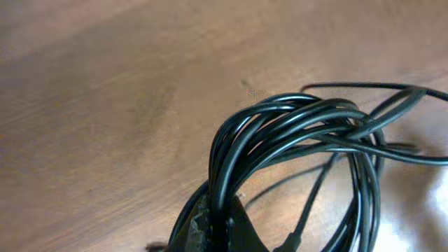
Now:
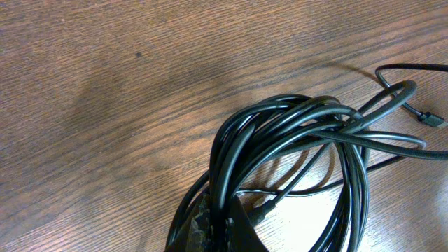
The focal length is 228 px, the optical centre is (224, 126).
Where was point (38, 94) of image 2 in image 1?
[187, 142]
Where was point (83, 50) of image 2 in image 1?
[204, 122]
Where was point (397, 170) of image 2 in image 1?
[387, 181]
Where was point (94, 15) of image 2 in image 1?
[208, 106]
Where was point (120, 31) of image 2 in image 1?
[219, 112]
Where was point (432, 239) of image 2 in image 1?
[421, 231]
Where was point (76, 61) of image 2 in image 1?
[201, 127]
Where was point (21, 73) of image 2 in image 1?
[181, 134]
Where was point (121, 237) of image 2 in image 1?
hidden
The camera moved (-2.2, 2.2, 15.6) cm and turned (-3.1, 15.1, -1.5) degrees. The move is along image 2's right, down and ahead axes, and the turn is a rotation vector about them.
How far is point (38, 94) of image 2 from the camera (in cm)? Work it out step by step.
Same point in image 1: (187, 142)
Lens distortion: small
Corrected for the turn = (187, 142) rotated by (3.1, -15.1, 1.5) degrees = (121, 128)
Disparity in x = 121 - 38 = 83 px
Pixels from centre = 121 - 224 = -103 px
Depth = (focal length * move right - pixels from centre * move ahead) / disparity = (228 * (-2.2) - (-103) * 15.6) / 83 = (-501.6 - (-1606.8)) / 83 = 1105.2 / 83 = 13.3 cm
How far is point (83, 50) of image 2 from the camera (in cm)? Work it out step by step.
Same point in image 1: (204, 122)
Lens distortion: small
Corrected for the turn = (204, 122) rotated by (3.1, -15.1, 1.5) degrees = (141, 108)
Disparity in x = 141 - 83 = 58 px
Pixels from centre = 141 - 224 = -83 px
Depth = (focal length * move right - pixels from centre * move ahead) / disparity = (228 * (-2.2) - (-83) * 15.6) / 58 = (-501.6 - (-1294.8)) / 58 = 793.2 / 58 = 13.7 cm
